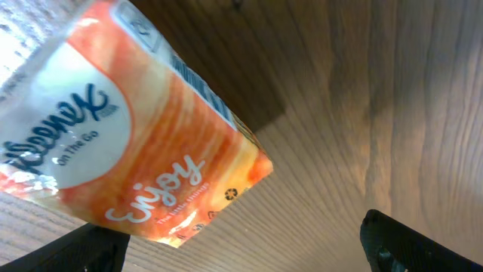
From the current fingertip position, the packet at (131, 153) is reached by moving 0.027 m to the left, 0.041 m up and 0.018 m back.
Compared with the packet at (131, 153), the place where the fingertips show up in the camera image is lower.
